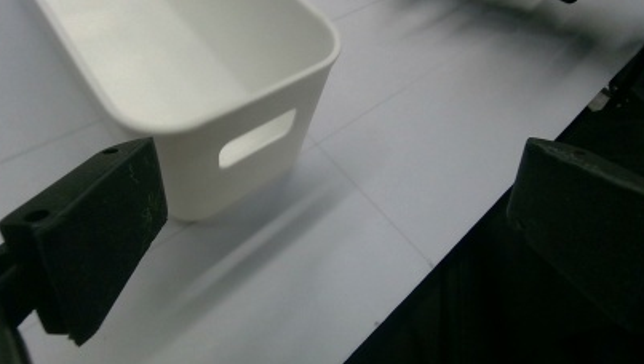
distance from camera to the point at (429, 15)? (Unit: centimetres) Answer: Depth: 33.7 cm.
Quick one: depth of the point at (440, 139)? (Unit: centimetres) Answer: It's roughly 26.0 cm from the lens.
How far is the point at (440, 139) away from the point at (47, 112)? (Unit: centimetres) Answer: Around 26.4 cm.
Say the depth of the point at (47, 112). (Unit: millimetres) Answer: Estimated at 207 mm.
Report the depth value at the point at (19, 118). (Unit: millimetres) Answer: I'd estimate 202 mm.
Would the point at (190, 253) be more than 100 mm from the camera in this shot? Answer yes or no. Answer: yes
